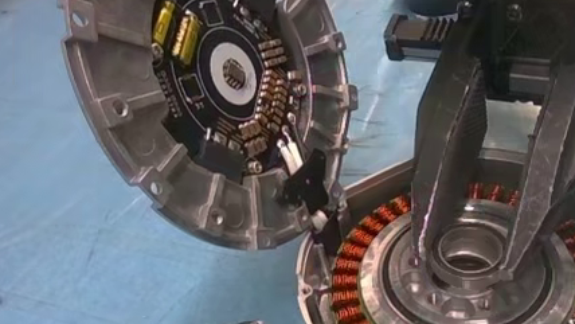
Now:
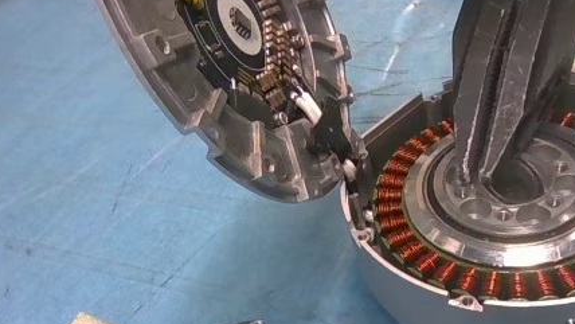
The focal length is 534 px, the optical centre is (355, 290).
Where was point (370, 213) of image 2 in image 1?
moved
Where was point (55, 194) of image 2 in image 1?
[30, 239]
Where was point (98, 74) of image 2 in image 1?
[77, 110]
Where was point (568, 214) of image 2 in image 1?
moved
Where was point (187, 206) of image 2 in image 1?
[165, 258]
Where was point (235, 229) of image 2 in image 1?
[214, 284]
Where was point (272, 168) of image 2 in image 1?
moved
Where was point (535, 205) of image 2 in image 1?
moved
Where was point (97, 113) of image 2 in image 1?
[75, 153]
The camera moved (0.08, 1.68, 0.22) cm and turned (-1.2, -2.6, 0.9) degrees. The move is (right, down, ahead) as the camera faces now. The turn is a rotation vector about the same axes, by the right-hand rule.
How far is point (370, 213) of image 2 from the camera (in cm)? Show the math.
Match in image 1: it moved, so can't triangulate
Depth by eye ≈ 15.2 cm
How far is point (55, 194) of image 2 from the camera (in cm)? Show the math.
Match in image 1: (30, 239)
Lens distortion: small
With the camera's turn undone = (30, 239) rotated by (1.2, 2.6, -0.9) degrees = (61, 234)
Disparity in y = 234 − 194 = 40 px
Pixels from centre = 234 − 290 = -56 px
Depth = (focal length × move down − pixels from centre × move ahead) ÷ disparity = (534 × 1.68 − (-56) × 0.22) ÷ 40 = (897.12 − (-12.32)) ÷ 40 = 909.44 ÷ 40 = 22.7 cm
